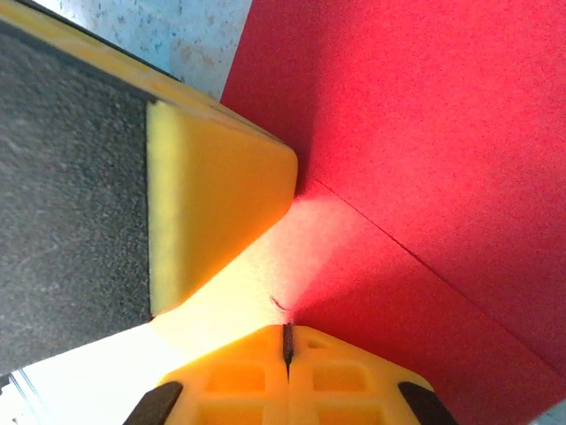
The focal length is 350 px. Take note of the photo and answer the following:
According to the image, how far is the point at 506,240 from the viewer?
61 millimetres

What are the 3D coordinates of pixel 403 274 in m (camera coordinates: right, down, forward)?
(0.025, 0.012, 0.073)

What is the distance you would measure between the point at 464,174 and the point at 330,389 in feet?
0.162

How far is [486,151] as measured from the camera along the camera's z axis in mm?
59

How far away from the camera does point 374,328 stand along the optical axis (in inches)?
3.14

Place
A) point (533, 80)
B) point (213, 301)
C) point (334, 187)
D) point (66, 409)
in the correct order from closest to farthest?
point (533, 80)
point (334, 187)
point (213, 301)
point (66, 409)

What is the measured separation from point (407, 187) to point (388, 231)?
1.0cm

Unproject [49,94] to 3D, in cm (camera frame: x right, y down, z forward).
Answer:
(-2.6, -1.4, 3.8)

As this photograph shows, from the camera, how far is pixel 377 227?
74 millimetres

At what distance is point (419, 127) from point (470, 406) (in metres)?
0.058

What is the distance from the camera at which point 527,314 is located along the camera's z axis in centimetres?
6.1

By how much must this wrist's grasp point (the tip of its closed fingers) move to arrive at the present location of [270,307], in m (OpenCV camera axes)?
(-0.005, -0.009, 0.004)

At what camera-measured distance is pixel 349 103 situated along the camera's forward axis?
0.234 feet

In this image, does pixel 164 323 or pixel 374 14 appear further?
pixel 164 323

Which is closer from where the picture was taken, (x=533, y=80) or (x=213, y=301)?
(x=533, y=80)

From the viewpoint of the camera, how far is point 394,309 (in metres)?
0.076

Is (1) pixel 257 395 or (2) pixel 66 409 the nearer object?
(1) pixel 257 395

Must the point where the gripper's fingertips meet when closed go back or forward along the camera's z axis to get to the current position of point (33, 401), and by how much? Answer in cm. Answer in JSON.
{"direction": "forward", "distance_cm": 17.4}

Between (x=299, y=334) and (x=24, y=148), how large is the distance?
0.066 m

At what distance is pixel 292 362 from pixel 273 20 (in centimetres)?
7.4

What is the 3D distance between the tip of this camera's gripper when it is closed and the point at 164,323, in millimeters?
60

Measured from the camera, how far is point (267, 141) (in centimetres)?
6.5

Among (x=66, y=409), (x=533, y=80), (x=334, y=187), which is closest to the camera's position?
(x=533, y=80)

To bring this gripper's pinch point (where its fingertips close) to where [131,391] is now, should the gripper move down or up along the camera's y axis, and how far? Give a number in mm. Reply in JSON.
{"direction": "down", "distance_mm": 48}

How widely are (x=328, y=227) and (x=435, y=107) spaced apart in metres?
0.034

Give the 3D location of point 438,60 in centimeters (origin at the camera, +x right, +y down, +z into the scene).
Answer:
(2.7, -2.7, 6.0)

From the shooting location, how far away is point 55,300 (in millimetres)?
46
